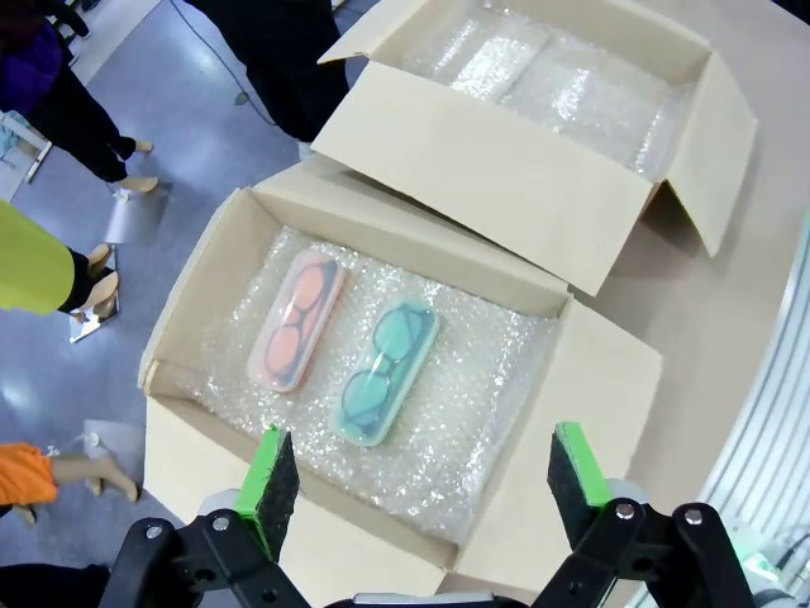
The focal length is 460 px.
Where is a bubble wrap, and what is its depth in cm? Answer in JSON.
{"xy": [425, 475], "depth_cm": 44.5}
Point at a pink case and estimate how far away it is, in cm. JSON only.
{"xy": [313, 281], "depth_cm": 53.0}
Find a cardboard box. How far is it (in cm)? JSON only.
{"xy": [496, 171], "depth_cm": 42.9}
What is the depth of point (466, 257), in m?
0.431
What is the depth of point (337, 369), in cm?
49.5
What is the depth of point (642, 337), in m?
0.440
